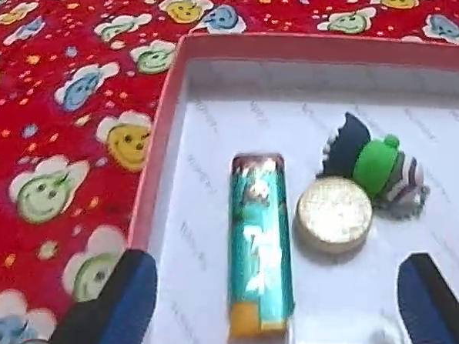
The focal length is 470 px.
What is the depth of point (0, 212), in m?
0.192
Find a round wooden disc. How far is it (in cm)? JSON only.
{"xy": [334, 225], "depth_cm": 18.4}
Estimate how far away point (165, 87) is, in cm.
20.0
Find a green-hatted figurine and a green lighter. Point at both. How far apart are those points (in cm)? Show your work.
Green-hatted figurine: pixel (375, 167), depth ≈ 19.3 cm
Green lighter: pixel (261, 244), depth ≈ 17.8 cm
Offset in the image plane ≈ 5.5 cm
Depth offset = 19.3 - 17.8 = 1.5 cm
Total distance = √(offset in the image plane² + depth offset²) = √(5.5² + 1.5²) = 5.7 cm
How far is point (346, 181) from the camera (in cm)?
19.5
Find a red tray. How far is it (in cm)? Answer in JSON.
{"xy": [155, 167], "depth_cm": 18.5}
